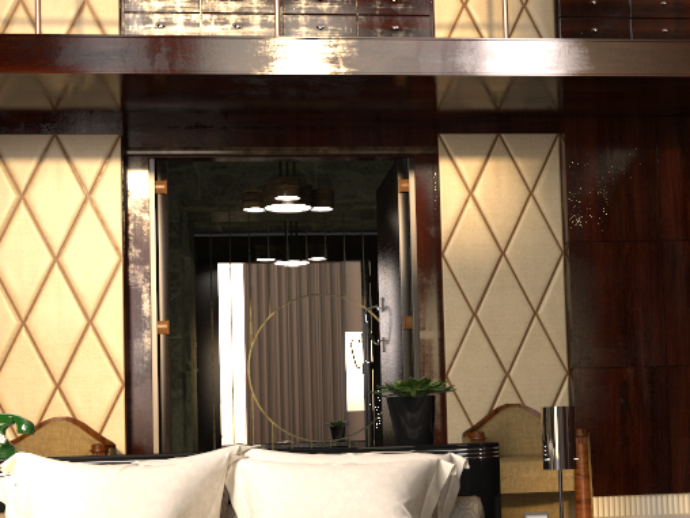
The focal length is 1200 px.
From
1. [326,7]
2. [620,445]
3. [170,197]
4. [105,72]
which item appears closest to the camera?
[105,72]

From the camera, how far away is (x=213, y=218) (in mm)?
7726

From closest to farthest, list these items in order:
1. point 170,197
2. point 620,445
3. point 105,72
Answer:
1. point 105,72
2. point 620,445
3. point 170,197

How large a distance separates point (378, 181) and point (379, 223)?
34.0 inches

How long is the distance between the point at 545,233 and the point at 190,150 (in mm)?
1755

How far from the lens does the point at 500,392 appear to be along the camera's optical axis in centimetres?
571

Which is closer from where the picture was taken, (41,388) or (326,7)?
(41,388)

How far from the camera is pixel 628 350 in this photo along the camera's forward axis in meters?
5.66

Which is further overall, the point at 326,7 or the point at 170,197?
the point at 170,197

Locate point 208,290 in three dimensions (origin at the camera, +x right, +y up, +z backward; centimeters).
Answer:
(-85, -20, -766)

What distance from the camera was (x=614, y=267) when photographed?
5718 mm

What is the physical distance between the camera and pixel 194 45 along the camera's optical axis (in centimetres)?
514

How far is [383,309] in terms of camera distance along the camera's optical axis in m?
6.52

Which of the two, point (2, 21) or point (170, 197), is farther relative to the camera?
point (170, 197)

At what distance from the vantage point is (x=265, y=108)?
563 cm

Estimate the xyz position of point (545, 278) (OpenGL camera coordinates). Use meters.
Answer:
(0.97, -0.09, -5.79)

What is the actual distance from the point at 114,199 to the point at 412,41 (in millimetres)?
1619

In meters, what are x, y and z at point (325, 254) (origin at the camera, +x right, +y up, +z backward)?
(-0.12, 0.02, -7.73)

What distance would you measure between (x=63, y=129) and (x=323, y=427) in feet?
8.69

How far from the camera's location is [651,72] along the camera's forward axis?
17.0 ft

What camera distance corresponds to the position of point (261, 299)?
7662 millimetres

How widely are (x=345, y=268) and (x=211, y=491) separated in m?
4.93

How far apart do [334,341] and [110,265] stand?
87.3 inches
